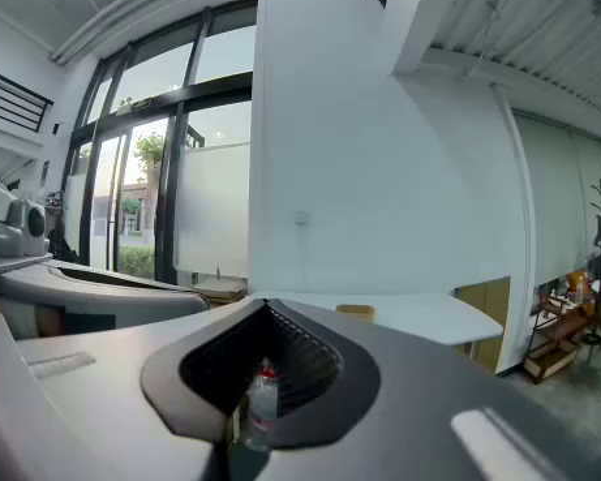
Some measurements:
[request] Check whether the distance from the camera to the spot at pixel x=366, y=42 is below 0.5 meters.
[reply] no
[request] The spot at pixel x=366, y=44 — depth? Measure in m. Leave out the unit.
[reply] 1.154
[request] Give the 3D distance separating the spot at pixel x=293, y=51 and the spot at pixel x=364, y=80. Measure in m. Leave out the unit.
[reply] 0.658
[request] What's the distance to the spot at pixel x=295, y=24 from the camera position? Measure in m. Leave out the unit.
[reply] 1.183
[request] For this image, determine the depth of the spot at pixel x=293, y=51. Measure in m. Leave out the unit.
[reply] 1.205
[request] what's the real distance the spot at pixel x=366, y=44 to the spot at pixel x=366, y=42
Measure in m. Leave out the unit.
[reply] 0.035
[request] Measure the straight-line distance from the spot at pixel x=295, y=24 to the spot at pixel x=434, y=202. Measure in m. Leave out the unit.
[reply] 1.977
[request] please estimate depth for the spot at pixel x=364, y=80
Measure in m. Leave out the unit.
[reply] 1.188
